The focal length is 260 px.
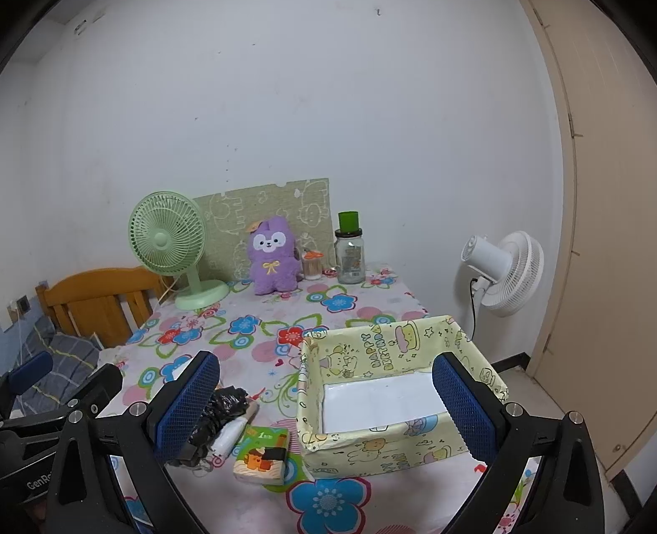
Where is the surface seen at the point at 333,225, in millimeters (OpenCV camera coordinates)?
(15, -127, 781)

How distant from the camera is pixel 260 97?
0.631m

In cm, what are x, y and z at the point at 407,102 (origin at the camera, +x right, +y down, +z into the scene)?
(24.9, -52.2, 66.9)

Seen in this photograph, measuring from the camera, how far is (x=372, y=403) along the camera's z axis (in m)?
0.294

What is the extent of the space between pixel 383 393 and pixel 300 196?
23.59 inches

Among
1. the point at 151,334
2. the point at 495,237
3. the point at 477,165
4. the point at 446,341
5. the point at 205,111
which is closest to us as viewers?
the point at 446,341

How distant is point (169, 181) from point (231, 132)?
9.99 inches

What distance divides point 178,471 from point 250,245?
592 millimetres

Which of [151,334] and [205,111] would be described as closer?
[151,334]

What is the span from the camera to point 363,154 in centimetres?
71.8

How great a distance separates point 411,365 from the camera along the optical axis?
0.324 m

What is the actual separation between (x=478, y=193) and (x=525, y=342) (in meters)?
0.880

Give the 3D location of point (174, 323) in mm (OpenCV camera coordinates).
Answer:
(-390, 137, 555)

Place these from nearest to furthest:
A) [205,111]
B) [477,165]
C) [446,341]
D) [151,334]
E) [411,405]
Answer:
[411,405]
[446,341]
[151,334]
[205,111]
[477,165]

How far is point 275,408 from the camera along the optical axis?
1.015ft

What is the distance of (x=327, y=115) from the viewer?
670 millimetres

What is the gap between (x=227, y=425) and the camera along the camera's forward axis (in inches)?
10.15

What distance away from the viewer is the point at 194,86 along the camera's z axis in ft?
1.919

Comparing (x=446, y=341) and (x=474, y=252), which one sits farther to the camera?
(x=474, y=252)

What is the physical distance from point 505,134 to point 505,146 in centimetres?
4.9

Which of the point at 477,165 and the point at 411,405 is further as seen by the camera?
the point at 477,165

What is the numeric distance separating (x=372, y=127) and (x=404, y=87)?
0.635ft

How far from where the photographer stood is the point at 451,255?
2.768ft
